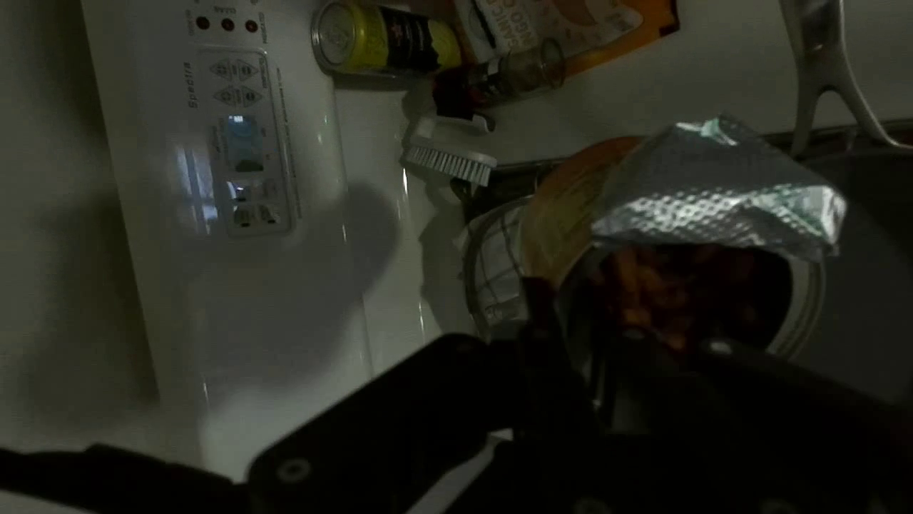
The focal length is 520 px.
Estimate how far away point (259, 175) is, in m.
0.43
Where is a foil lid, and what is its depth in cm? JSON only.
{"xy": [705, 186], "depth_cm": 14.8}
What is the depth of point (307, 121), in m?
0.45
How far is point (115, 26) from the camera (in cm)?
38.2
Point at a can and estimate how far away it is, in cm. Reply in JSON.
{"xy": [372, 40], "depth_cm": 42.8}
